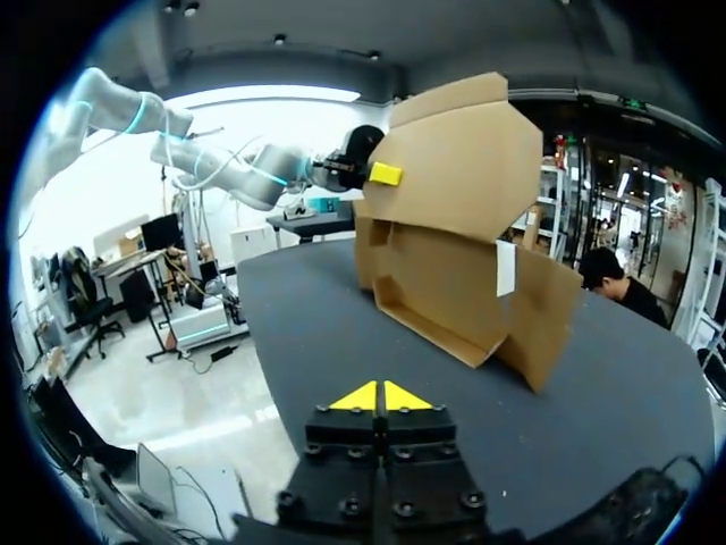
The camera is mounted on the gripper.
(1) Depth to the spot at pixel <321, 458>, please. Measure in centimeters.
Solution: 6.1
(2) the depth at the spot at pixel <312, 212> (centimeters)?
Solution: 181.5
(3) Depth to the spot at pixel <484, 214>, please. Measure in centimeters.
Solution: 18.3
(4) How far is the spot at pixel <224, 403> away from the spot at pixel <559, 256> (centimeters)?
Solution: 336.9
(5) Please tell me the depth of the spot at pixel <224, 403> as seen from the camera. Measure in centimeters.
Solution: 97.5
(6) The spot at pixel <559, 256> or the spot at pixel <507, 426>, farther from camera?
Solution: spot at pixel <559, 256>
(7) If you stretched a string from the spot at pixel <321, 458> straight to the spot at pixel <507, 426>, how long would it be (centimeters)?
Solution: 18.4
(8) What distance is the spot at pixel <256, 246> from the camera at (centimeters)?
Solution: 254.9
